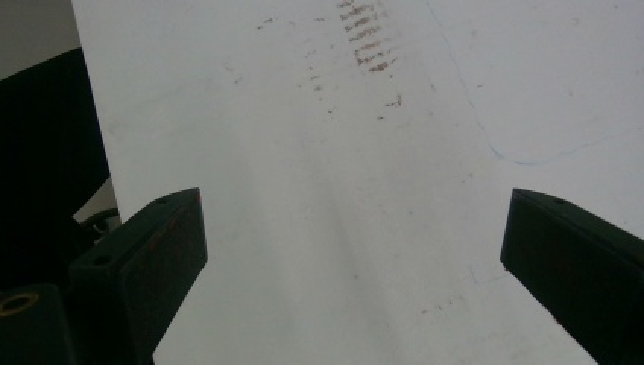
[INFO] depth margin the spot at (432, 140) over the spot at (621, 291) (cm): 21
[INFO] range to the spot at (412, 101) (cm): 27
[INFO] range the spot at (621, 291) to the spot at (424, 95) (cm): 24
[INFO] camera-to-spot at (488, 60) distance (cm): 28
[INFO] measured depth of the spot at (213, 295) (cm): 25
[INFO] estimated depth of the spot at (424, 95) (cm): 28
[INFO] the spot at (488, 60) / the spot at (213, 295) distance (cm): 30
